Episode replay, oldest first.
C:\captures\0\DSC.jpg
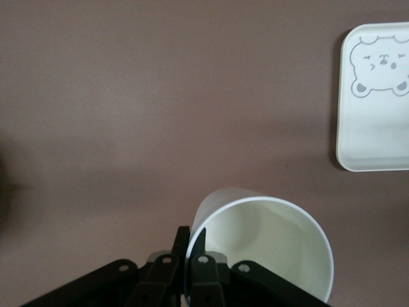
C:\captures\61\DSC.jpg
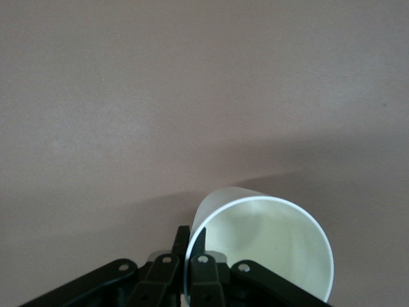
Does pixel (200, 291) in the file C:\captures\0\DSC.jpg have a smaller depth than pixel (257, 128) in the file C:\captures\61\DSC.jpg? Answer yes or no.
Yes.
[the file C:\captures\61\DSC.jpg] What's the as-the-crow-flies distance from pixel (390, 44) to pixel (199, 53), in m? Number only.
0.196
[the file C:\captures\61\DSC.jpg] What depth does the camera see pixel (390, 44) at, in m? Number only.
0.253
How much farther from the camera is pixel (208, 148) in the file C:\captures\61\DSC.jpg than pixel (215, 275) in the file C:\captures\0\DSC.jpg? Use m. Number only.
0.148
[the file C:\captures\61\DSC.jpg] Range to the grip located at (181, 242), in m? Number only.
0.140
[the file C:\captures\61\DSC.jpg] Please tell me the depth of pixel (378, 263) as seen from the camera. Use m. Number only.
0.267
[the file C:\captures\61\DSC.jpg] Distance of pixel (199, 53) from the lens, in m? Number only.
0.247
